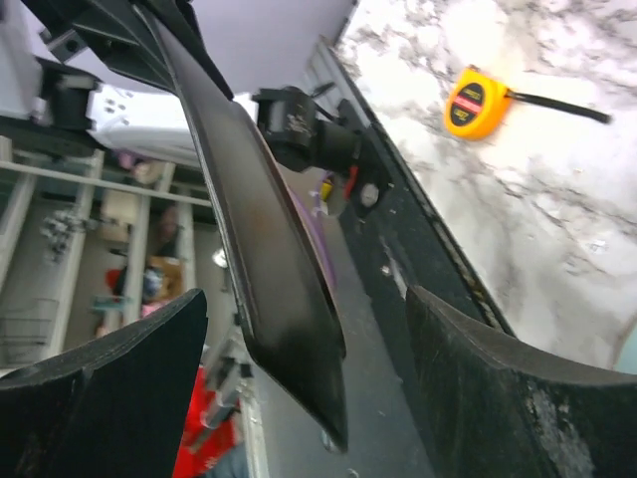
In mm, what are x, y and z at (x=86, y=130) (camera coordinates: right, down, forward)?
(-268, -126, 441)

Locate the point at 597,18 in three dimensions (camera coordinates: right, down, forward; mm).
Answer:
(202, -163, 282)

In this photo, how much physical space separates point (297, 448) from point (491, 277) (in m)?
0.404

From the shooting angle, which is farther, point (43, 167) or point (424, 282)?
point (43, 167)

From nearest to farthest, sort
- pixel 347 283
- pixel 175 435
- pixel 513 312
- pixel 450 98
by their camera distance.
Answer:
pixel 175 435, pixel 513 312, pixel 450 98, pixel 347 283

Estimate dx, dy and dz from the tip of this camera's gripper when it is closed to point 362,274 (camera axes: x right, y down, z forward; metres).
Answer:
(0.058, 0.022, 0.342)

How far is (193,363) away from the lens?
0.415 ft

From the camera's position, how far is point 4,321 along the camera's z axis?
1.965 metres

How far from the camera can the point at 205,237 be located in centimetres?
268.2

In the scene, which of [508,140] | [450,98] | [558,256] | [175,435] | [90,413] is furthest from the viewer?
[450,98]

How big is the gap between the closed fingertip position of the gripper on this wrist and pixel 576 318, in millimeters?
221

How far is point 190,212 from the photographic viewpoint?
2709mm

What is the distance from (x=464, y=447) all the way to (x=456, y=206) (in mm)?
318

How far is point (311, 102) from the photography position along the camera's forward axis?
18.80 inches

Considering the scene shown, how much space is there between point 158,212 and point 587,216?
2759 millimetres

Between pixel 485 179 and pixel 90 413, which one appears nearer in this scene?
pixel 90 413

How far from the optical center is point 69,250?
2206 millimetres

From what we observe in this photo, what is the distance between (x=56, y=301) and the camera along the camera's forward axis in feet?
6.911

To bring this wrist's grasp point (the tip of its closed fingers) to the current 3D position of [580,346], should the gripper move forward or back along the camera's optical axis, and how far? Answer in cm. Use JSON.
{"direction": "forward", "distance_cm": 11.4}

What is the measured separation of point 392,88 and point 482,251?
0.848ft

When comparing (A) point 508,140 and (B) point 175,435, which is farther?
(A) point 508,140

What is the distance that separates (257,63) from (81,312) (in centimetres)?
200.3

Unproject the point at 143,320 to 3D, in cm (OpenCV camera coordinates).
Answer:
(-4.9, 2.2, 10.7)

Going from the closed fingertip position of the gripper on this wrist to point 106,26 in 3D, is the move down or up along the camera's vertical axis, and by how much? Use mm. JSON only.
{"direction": "up", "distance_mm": 116}

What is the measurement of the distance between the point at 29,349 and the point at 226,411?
1705 mm

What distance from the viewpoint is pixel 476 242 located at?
350 millimetres

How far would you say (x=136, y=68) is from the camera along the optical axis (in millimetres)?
188
